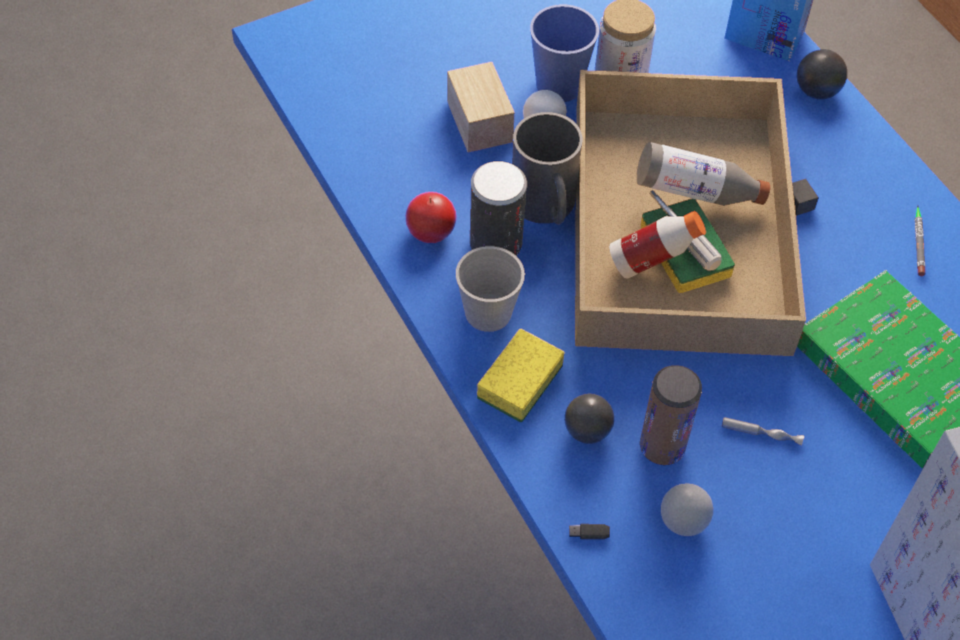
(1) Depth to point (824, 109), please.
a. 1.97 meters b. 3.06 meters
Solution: a
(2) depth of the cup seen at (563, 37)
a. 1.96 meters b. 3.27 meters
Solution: a
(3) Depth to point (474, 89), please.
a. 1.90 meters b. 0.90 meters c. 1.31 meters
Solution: a
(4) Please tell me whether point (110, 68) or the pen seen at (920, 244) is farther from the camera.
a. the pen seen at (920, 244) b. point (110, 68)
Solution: b
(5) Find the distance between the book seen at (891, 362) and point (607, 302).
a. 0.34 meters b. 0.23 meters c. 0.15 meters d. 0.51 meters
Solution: a
